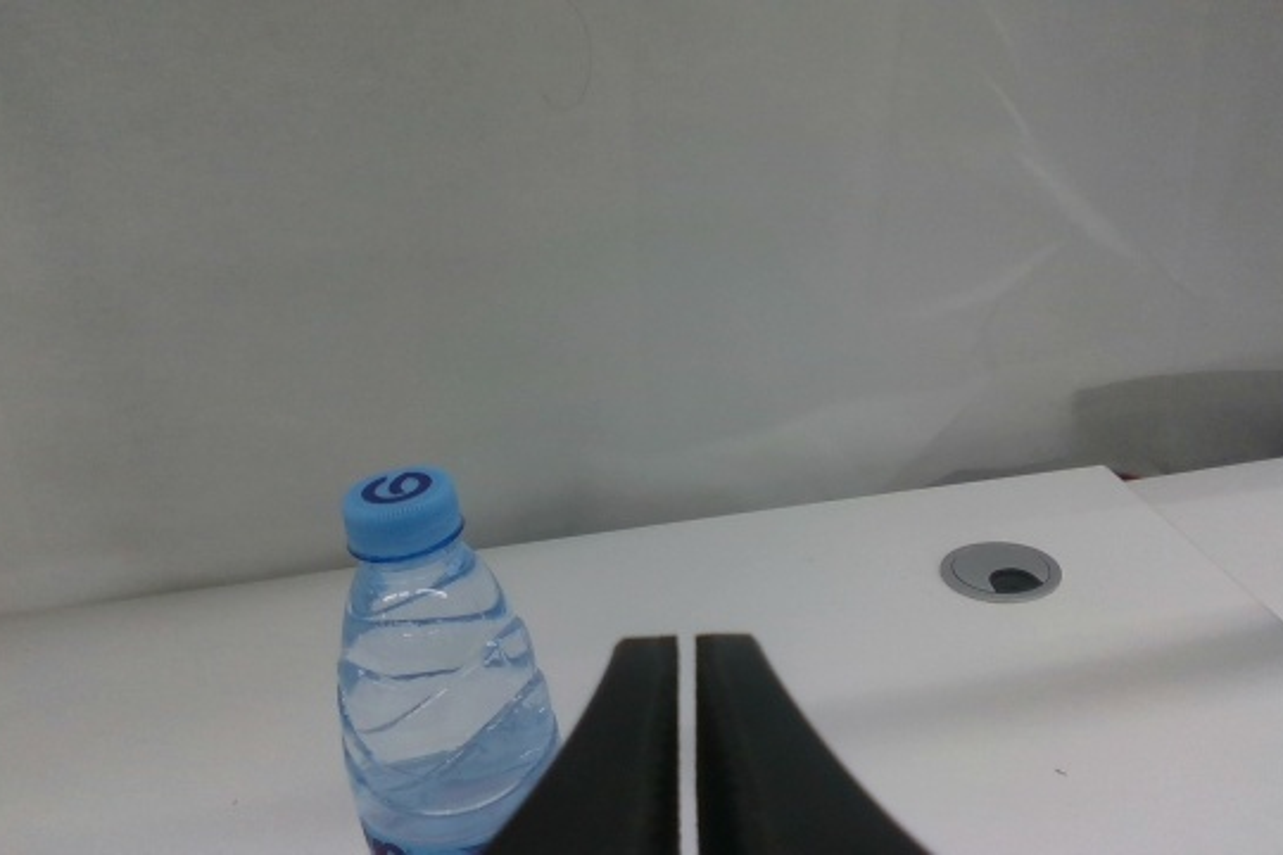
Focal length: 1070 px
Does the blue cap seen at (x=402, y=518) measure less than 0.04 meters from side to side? yep
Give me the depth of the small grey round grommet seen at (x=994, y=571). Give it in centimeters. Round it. 53 centimeters
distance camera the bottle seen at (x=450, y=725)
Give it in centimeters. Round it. 29 centimeters
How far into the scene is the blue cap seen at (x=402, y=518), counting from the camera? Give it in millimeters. 277 millimeters
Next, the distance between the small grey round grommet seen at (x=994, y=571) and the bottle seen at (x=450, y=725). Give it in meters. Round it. 0.33 meters
